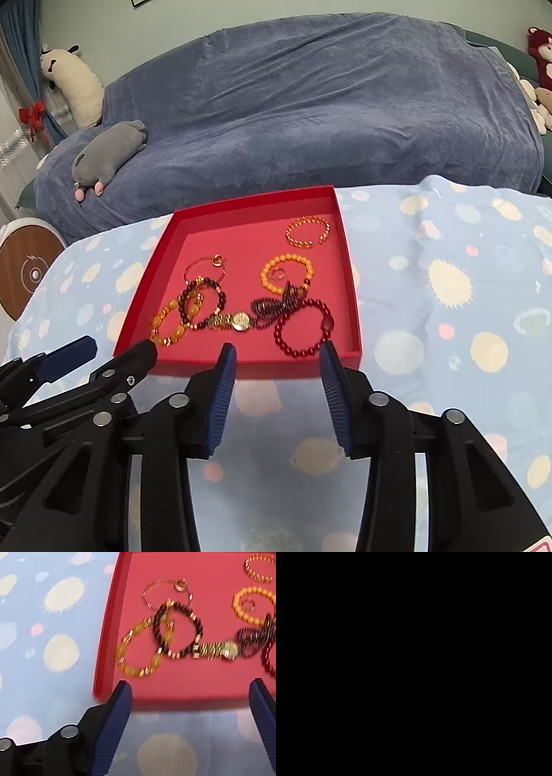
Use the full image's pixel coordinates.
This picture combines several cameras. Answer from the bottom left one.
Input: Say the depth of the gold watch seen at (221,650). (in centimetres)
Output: Roughly 23.9 cm.
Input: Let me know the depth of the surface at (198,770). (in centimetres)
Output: Roughly 20.2 cm.
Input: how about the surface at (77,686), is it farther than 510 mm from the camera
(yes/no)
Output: No.
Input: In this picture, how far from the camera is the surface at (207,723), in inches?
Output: Roughly 8.6 in.
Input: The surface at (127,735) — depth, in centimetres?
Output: Roughly 22.6 cm.
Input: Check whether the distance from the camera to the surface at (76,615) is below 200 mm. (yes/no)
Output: No.
